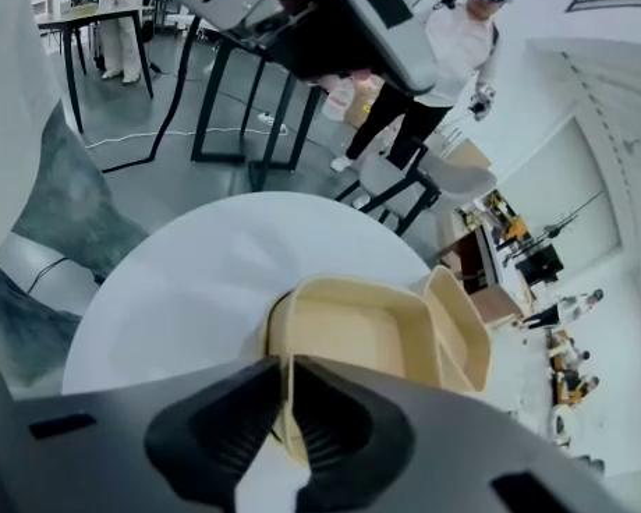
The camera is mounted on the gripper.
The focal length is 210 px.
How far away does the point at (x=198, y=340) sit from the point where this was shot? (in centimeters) 15.1 centimeters.
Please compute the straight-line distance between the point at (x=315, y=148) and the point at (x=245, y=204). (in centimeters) 171.9 centimeters.
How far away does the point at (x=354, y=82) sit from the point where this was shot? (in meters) 1.996 meters.
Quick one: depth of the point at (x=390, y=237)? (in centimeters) 34.4 centimeters.
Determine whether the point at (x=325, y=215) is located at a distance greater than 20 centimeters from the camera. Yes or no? Yes.
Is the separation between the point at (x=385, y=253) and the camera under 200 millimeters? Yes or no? No.
